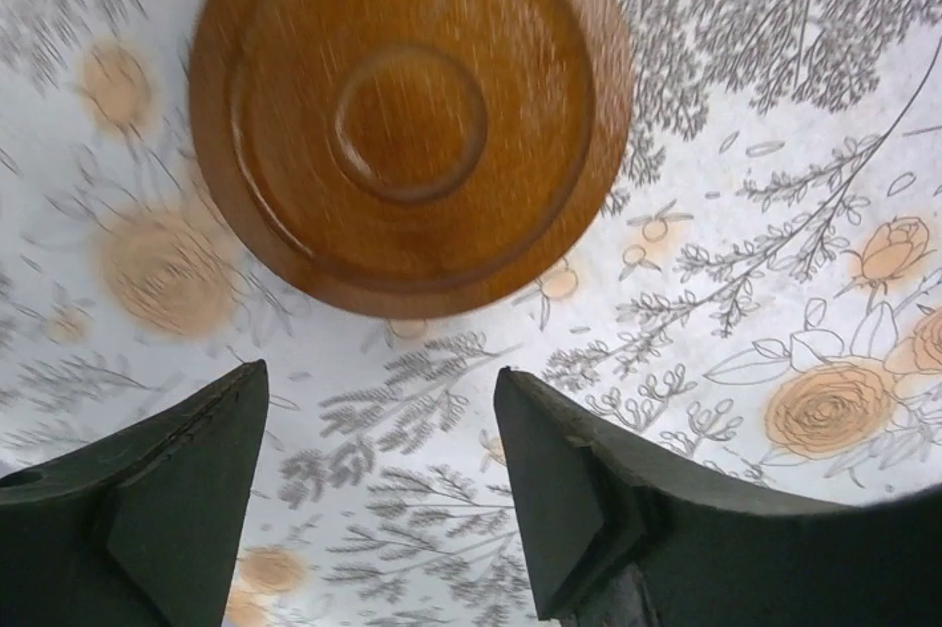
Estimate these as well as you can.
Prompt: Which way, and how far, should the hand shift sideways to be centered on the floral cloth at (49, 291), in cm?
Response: Left: 11.0 cm.

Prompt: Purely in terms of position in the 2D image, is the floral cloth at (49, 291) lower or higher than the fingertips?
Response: Higher.

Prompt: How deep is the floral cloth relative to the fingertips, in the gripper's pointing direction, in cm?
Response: Roughly 4.3 cm.

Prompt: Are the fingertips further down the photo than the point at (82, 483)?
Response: No.

